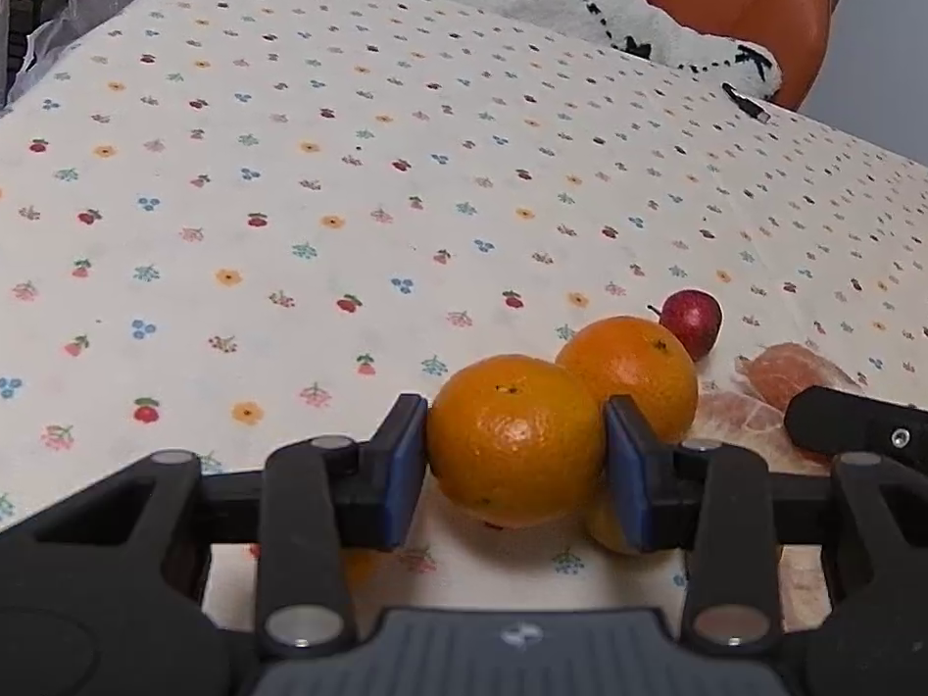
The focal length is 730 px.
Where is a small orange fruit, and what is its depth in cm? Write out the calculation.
Position in the image: (512, 426)
Endpoints: (515, 355), (515, 526)
Span in pixels = 526 - 355 = 171 px
Real span ≈ 3.4 cm
Depth = focal length × real span / span in pixels = 730 × 3.4 / 171 = 14.5 cm
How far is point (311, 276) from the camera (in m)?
0.22
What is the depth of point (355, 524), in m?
0.10
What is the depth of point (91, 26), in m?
1.36
